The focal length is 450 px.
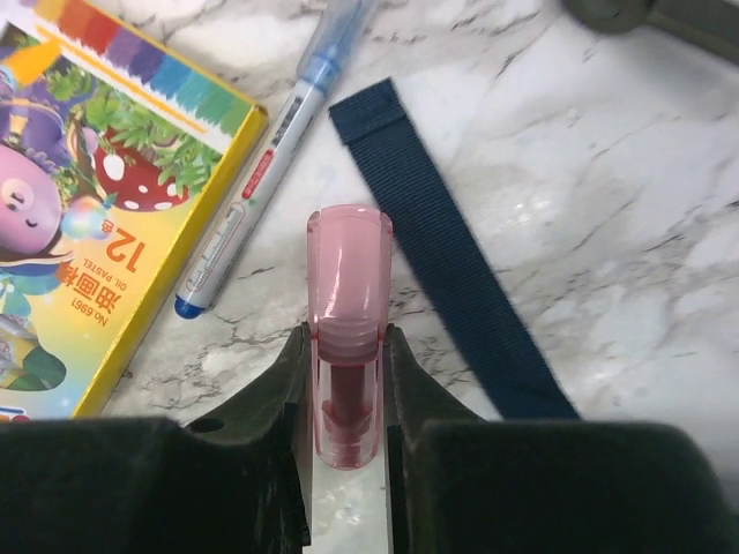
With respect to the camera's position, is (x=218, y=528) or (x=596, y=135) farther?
(x=596, y=135)

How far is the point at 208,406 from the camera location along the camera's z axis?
16.8cm

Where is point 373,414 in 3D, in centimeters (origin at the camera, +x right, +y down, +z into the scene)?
(0.0, 4.2, 14.2)

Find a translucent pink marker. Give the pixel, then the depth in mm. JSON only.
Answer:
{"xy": [346, 278], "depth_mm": 143}

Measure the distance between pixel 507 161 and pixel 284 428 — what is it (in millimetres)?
125

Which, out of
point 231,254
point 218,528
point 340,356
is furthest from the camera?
point 231,254

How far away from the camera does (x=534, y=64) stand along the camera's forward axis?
158 millimetres

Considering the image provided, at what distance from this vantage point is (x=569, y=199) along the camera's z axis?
0.16 m

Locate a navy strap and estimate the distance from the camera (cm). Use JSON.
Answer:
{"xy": [450, 253], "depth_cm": 15.9}

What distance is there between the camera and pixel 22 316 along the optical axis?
15.4 cm

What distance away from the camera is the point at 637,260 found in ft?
0.52

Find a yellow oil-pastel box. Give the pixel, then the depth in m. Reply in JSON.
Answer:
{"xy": [92, 174], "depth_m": 0.150}

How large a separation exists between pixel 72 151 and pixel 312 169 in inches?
3.16

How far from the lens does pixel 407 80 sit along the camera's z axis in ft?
0.53

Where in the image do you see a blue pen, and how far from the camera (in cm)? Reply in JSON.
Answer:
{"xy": [271, 151], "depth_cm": 15.6}

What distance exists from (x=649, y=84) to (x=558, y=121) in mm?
34

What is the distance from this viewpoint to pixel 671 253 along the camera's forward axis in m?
0.16

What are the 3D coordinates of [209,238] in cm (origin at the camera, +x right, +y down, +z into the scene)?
(-5.8, -1.5, 15.9)

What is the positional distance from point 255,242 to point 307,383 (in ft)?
0.27

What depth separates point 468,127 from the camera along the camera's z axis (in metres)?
0.16
